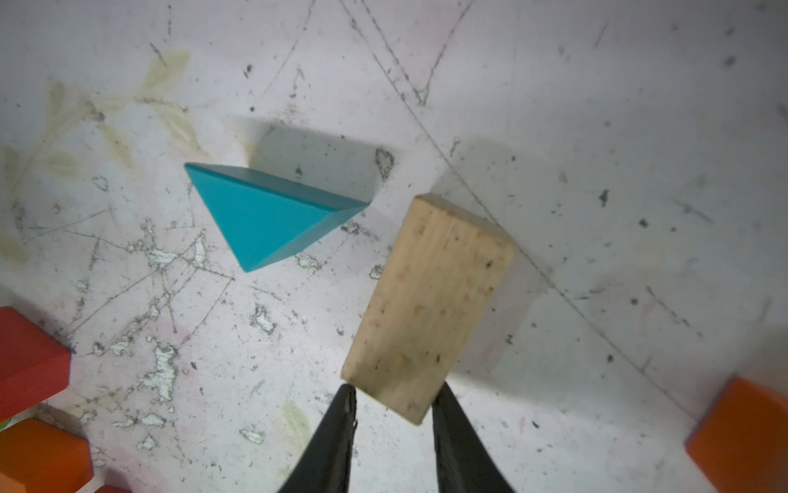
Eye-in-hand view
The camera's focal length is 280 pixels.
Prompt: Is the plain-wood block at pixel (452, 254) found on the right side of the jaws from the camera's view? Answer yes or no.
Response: yes

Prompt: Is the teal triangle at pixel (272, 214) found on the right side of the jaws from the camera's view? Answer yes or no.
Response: no

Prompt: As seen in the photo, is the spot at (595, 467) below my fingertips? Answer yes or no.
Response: yes

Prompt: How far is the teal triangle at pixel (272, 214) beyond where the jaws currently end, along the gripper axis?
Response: 1.6 cm

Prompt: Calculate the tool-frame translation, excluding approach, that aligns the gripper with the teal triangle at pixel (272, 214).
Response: left 3.7 cm / up 5.7 cm

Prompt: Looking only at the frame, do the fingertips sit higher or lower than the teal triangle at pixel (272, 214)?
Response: lower

